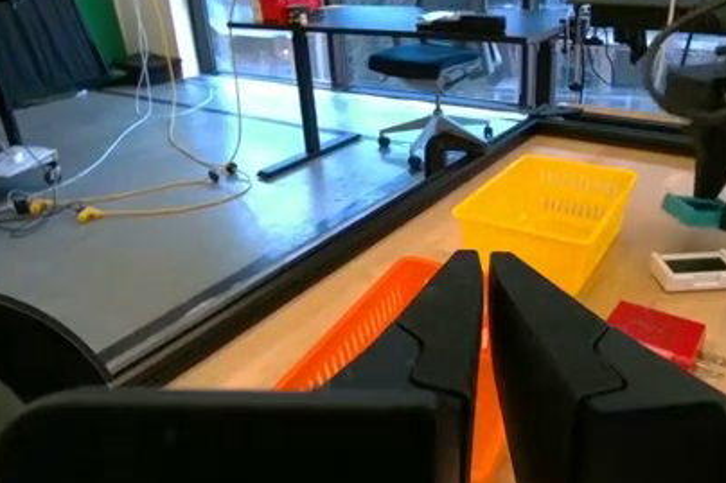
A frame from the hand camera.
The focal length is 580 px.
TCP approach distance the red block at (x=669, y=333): 20.8 centimetres
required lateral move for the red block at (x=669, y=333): Right
